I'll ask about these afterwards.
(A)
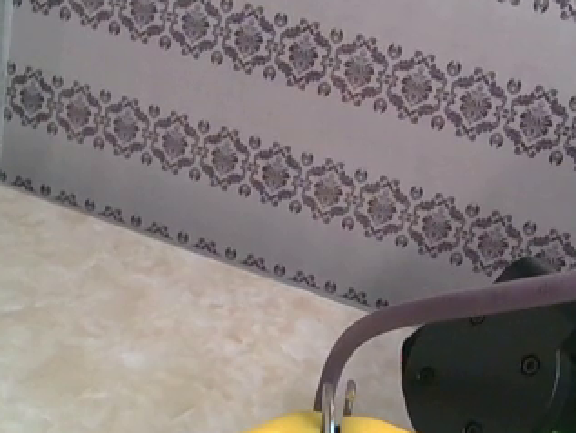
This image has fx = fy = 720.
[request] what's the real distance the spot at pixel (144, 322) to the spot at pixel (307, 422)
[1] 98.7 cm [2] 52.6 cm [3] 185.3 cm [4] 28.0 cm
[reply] 2
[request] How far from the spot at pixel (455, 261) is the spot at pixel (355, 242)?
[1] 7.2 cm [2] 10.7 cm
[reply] 2
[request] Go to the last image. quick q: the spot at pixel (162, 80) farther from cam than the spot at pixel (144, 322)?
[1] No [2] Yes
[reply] 2
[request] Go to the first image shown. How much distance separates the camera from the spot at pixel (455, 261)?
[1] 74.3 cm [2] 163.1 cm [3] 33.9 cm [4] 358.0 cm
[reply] 1
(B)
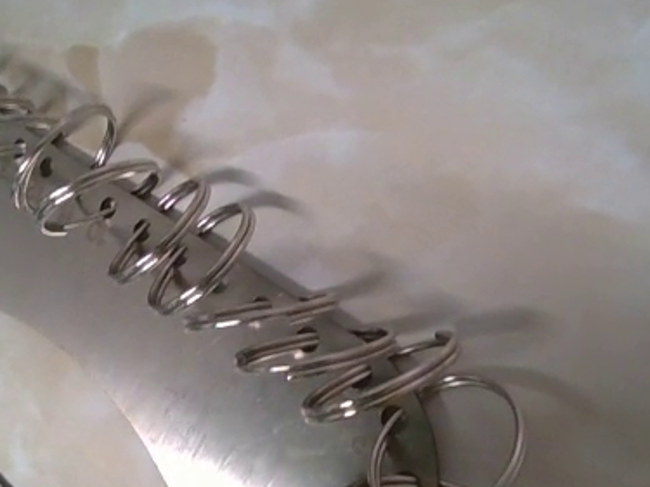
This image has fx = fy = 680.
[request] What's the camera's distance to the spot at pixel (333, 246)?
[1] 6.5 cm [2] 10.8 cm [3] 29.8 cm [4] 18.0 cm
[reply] 2
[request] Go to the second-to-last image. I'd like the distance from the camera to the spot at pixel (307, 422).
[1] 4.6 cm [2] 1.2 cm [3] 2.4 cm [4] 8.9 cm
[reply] 4
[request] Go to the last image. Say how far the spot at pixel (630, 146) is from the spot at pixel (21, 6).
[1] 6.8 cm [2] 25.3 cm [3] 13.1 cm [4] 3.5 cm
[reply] 3
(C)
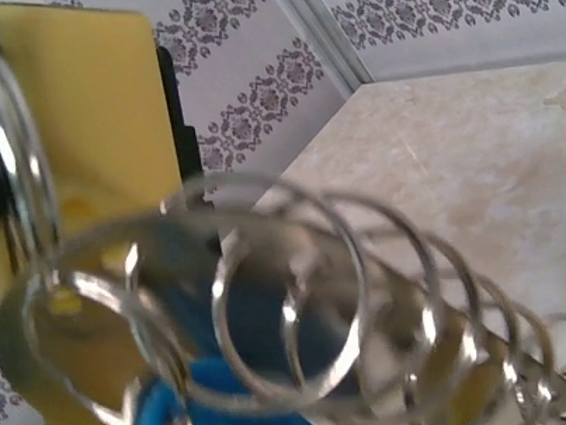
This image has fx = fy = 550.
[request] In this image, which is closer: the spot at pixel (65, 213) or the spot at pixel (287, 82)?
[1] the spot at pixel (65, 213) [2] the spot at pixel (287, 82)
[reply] 1
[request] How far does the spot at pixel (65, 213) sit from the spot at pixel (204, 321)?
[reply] 1.9 cm
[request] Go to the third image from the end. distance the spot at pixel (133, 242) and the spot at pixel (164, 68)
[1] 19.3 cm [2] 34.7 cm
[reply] 1
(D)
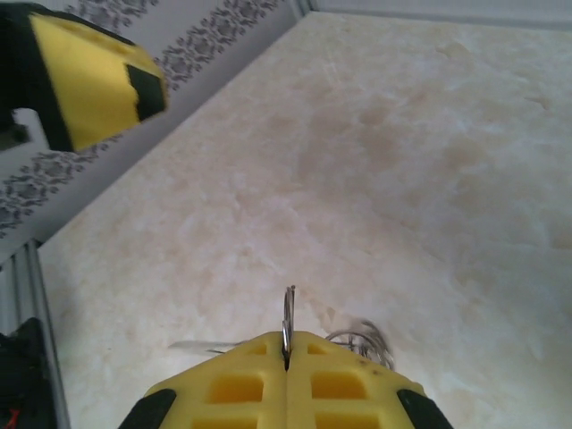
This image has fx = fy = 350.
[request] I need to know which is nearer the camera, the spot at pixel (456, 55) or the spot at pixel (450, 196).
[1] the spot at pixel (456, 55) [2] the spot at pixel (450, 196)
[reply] 2
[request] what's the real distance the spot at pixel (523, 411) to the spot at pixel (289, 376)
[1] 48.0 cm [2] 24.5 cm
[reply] 2
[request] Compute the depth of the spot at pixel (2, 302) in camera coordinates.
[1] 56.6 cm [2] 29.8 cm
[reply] 1
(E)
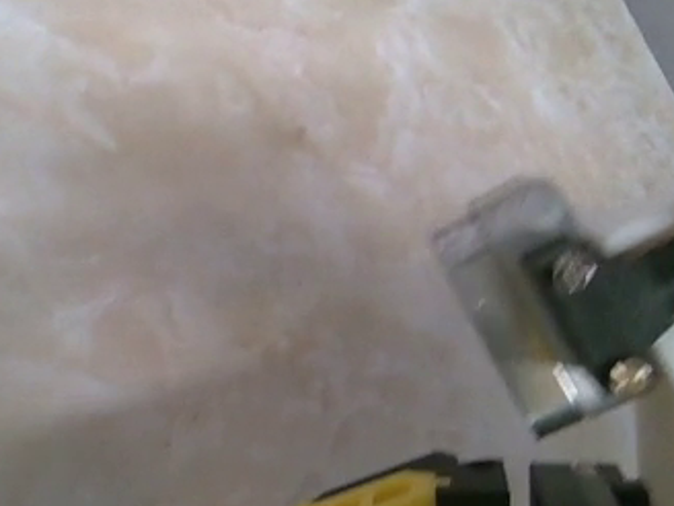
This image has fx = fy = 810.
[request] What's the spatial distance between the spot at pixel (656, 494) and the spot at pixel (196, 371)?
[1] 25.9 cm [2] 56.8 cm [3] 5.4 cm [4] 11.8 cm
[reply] 4
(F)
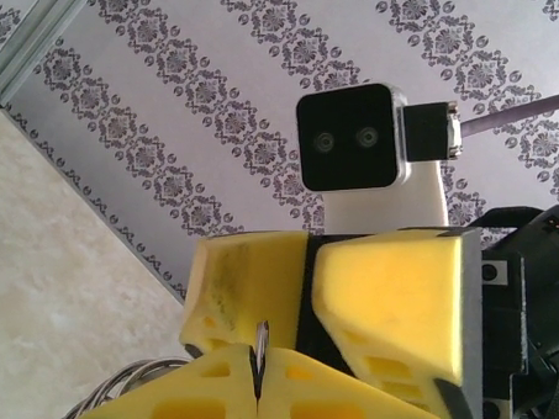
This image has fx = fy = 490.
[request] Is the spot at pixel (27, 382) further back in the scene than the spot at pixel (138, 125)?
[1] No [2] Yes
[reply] 1
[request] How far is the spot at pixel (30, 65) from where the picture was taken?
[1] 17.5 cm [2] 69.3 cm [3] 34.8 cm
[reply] 2
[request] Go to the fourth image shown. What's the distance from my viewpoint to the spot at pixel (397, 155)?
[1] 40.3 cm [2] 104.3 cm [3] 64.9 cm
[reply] 1
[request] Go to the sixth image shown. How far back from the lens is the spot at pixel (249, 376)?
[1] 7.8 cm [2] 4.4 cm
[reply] 1
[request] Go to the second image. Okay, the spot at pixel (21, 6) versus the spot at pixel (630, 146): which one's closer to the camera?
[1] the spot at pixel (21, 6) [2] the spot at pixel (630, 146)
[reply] 2
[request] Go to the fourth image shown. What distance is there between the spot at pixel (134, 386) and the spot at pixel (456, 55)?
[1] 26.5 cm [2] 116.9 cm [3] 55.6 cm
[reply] 3
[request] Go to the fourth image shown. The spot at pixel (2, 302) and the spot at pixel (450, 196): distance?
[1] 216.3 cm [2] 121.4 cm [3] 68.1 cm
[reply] 3
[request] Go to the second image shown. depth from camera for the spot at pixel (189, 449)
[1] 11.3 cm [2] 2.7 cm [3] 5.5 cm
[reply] 1
